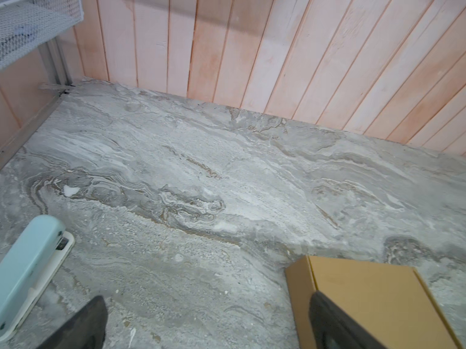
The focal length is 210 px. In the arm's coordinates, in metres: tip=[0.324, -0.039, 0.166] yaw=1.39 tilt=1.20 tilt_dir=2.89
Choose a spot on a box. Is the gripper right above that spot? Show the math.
Box: pixel (381, 293)
Where the gripper would land: (181, 345)
Gap right in the picture ~ 0.210 m
Gap up in the picture ~ 0.039 m
Picture right, in the arm's axes = (cos(yaw), sin(yaw)) = (cos(1.39), sin(1.39)) = (0.180, 0.984)
Picture up, in the arm's axes = (-sin(yaw), cos(yaw)) = (-0.984, 0.180)
Move = gap right * picture right + gap up * picture up = 0.210 * (0.180, 0.984) + 0.039 * (-0.984, 0.180) = (-0.001, 0.214) m
Target = tip + move = (0.324, -0.039) + (-0.001, 0.214) = (0.323, 0.175) m
Distance to move = sqrt((-0.001)**2 + 0.214**2) = 0.214 m
Lined up (within 0.02 m)? 0.214 >= 0.02, so no
